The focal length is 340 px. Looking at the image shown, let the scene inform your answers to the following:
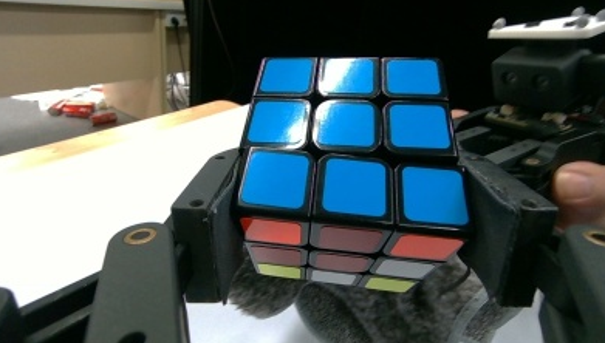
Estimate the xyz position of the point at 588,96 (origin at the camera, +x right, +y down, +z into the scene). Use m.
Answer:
(0.167, -0.044, 0.189)

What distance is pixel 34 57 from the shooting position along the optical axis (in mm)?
1445

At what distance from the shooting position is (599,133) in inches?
7.08

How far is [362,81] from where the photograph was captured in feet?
0.356

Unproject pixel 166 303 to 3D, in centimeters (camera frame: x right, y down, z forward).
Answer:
(-2.2, 2.1, 5.5)

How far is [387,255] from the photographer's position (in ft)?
0.314

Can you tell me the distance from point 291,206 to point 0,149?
2.056m

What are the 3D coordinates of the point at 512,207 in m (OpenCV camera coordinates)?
(0.042, 0.007, 0.066)

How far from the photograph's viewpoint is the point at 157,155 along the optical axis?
0.437m

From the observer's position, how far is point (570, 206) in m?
0.169

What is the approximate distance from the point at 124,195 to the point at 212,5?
1406 mm

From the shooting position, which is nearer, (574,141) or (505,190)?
(505,190)

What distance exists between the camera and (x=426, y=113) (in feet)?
0.316

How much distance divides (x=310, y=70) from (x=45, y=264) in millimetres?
275

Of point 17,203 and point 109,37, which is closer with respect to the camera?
point 17,203

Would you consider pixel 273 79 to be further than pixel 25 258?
No

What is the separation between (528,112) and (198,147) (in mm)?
390

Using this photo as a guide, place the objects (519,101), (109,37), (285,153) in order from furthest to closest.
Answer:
(109,37), (519,101), (285,153)

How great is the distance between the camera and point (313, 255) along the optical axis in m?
0.105

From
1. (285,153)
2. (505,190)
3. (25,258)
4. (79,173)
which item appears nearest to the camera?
(505,190)

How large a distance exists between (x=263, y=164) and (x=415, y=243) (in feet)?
0.148

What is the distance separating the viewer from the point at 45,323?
0.064m

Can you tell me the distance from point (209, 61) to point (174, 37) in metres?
0.567
